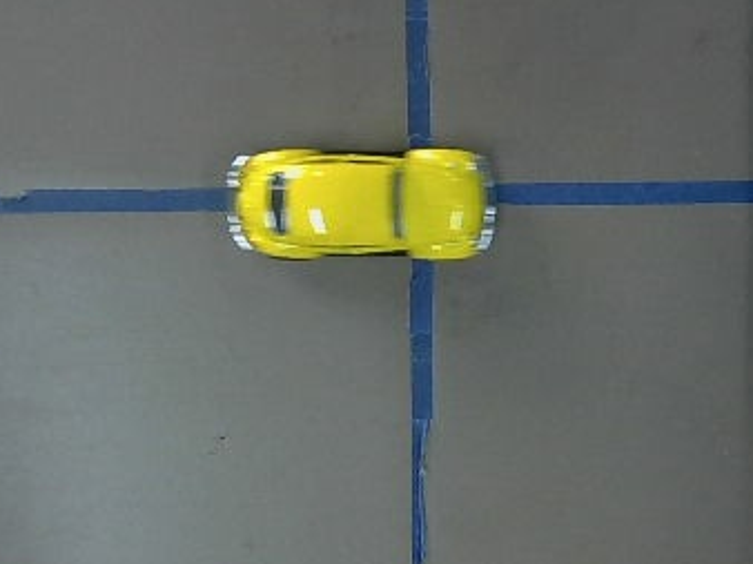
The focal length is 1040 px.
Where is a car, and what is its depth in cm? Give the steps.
Pixel: (301, 201)
Opposite edges: (228, 203), (493, 203)
Size in pixels = 493 - 228 = 265 px
Physical size ≈ 11.8 cm
Depth = focal length · physical size / size in pixels = 1040 · 11.8 / 265 = 46.3 cm
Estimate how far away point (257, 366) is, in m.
0.477
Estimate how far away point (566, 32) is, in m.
0.455
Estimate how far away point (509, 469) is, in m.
0.485
